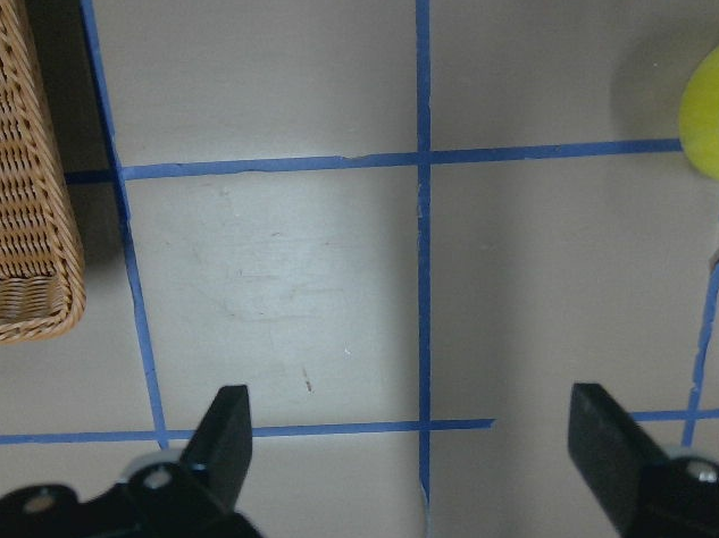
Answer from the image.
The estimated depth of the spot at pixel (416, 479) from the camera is 49.7 cm.
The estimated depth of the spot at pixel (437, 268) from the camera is 43.3 cm.
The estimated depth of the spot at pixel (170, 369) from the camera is 46.6 cm.
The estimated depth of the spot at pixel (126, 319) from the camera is 45.2 cm.
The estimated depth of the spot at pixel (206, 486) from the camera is 10.8 cm.
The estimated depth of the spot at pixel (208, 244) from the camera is 43.1 cm.
